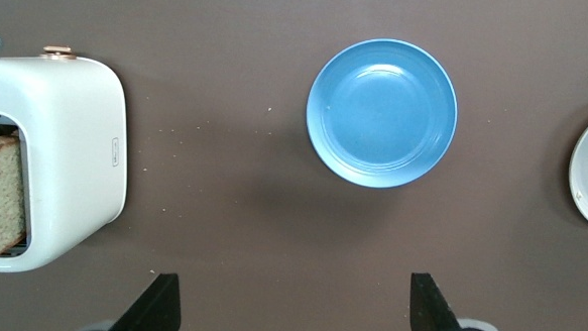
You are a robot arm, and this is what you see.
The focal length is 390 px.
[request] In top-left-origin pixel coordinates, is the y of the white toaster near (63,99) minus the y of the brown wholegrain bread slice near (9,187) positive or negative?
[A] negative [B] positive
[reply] A
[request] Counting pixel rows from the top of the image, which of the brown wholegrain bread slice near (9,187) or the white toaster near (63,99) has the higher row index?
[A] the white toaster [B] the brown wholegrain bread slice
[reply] B
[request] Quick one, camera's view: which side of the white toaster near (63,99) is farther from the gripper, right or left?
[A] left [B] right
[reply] A
